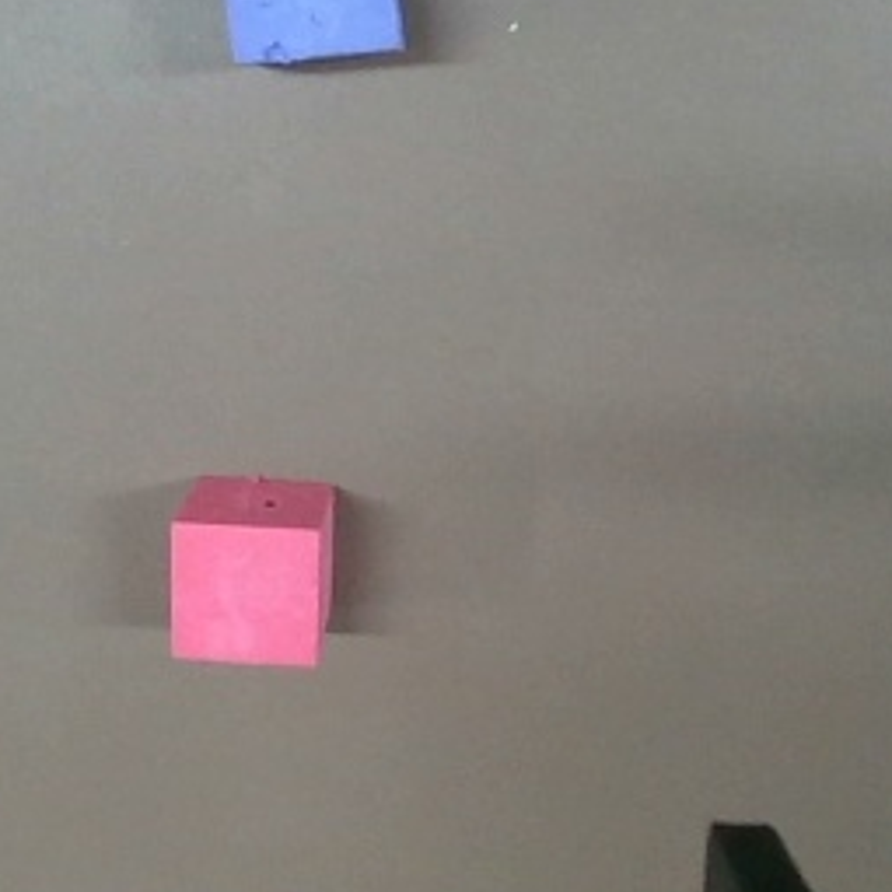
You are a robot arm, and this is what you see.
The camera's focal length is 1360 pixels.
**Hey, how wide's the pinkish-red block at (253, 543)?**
6.3 cm.

